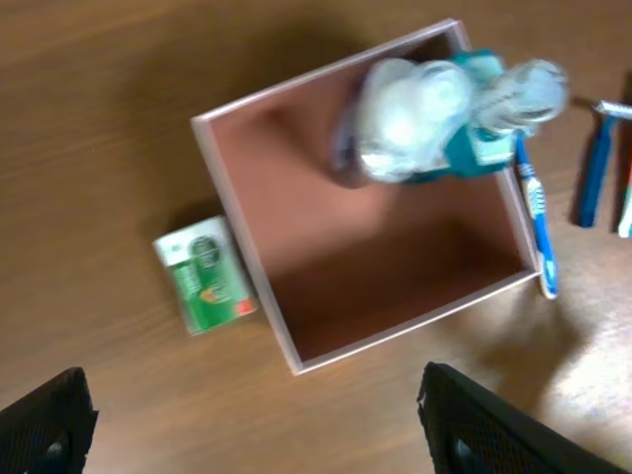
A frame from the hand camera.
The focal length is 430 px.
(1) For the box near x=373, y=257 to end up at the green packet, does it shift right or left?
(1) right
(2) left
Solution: (2)
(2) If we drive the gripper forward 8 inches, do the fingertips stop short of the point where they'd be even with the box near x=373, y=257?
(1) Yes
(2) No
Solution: (1)
